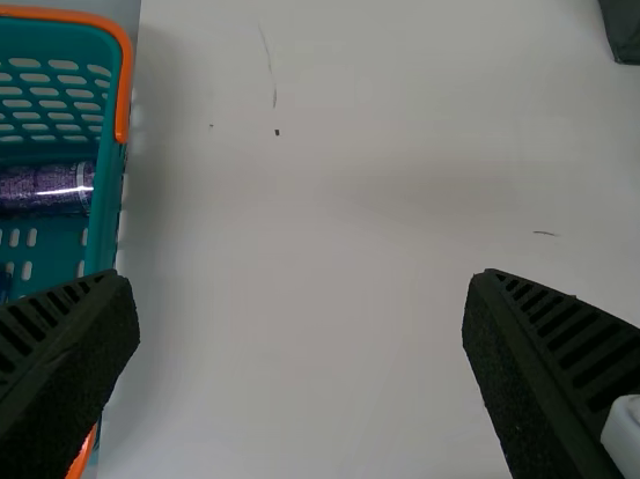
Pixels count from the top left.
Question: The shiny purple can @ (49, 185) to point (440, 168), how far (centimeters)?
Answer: Approximately 38.4 centimeters

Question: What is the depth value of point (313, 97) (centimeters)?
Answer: Approximately 42.1 centimeters

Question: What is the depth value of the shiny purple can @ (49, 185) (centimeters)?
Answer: Approximately 45.7 centimeters

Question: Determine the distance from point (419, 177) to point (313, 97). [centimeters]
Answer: Approximately 12.4 centimeters

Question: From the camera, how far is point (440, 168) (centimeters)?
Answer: Approximately 41.0 centimeters

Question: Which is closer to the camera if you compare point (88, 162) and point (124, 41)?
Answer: Point (124, 41)

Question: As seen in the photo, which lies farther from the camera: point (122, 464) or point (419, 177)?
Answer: Point (419, 177)

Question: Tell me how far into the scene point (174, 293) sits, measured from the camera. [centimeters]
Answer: Approximately 35.8 centimeters

